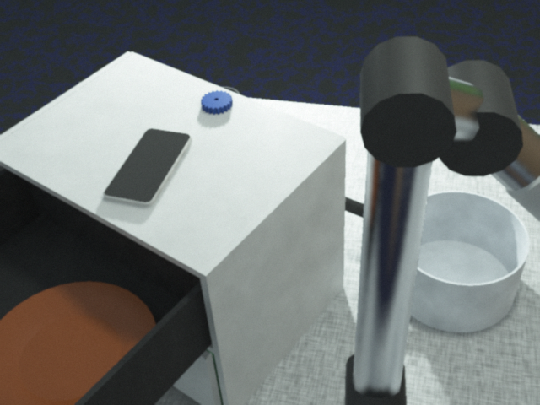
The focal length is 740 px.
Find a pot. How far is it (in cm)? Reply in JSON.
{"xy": [466, 255], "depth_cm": 124.3}
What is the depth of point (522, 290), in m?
1.187
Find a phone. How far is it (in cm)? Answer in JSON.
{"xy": [148, 168], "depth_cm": 96.8}
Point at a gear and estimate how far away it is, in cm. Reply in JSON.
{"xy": [216, 102], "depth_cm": 106.1}
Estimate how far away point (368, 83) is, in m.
0.569
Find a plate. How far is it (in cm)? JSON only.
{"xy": [67, 341], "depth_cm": 95.8}
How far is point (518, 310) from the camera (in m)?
1.158
